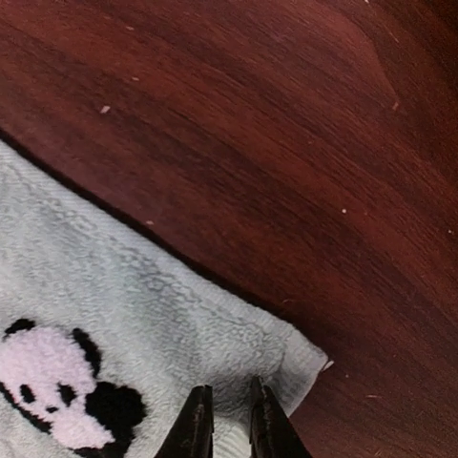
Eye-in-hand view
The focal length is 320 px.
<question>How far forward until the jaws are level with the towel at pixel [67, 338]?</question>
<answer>About 0.3 in, forward only.</answer>
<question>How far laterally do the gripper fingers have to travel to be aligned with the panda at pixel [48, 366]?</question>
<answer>My estimate is 2.5 in left.</answer>
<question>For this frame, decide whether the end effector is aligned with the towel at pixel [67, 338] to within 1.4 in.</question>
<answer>no</answer>
